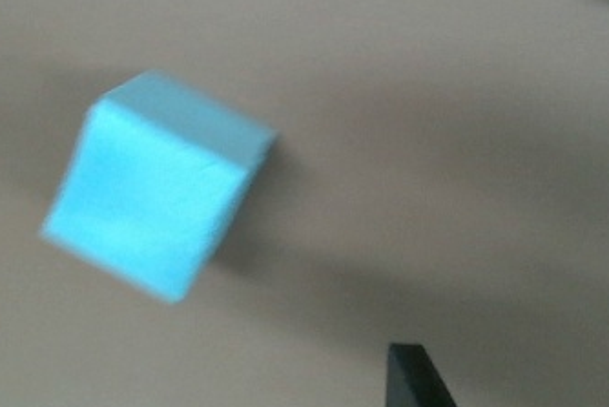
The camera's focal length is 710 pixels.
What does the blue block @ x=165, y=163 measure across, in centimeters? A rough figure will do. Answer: 6 centimeters
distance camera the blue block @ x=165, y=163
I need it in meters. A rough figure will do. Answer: 0.26 meters
